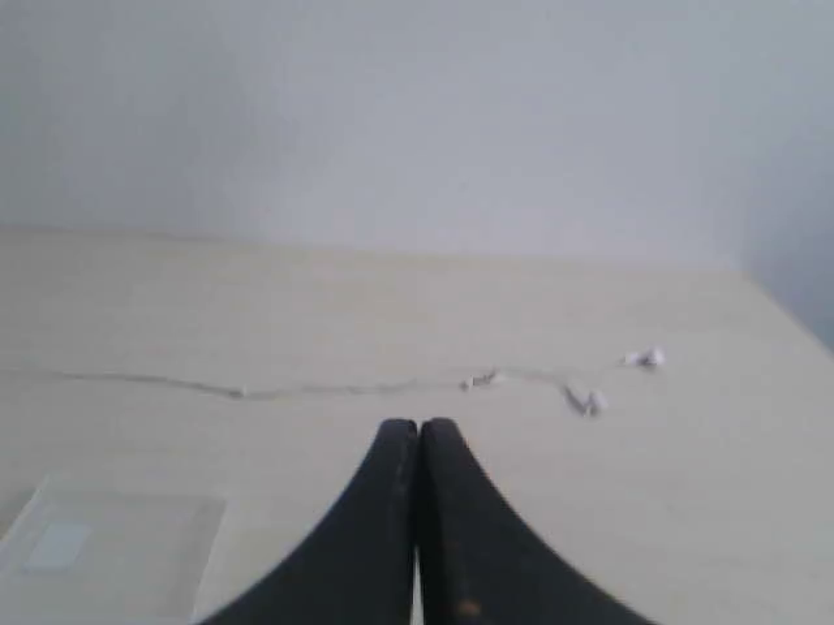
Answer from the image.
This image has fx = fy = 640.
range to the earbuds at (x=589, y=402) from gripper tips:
16 inches
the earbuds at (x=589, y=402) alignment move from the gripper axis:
right: 5 inches and down: 7 inches
